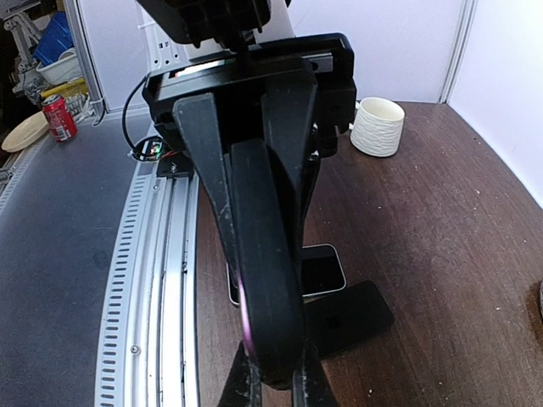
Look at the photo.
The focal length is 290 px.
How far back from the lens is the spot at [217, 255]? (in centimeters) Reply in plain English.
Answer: The spot at [217, 255] appears at a camera distance of 38.2 cm.
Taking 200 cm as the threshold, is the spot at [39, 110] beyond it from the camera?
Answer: No.
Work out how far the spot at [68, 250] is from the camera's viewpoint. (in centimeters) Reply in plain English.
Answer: The range from the camera to the spot at [68, 250] is 37.1 cm.
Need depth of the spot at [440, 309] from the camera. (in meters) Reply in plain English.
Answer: The camera sees the spot at [440, 309] at a depth of 0.321 m.
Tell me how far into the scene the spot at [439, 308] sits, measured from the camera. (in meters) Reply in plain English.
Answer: In camera coordinates, the spot at [439, 308] has a depth of 0.323 m.
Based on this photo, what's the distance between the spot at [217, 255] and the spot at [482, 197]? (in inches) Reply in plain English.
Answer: A straight line from the spot at [217, 255] to the spot at [482, 197] would be 19.7 in long.
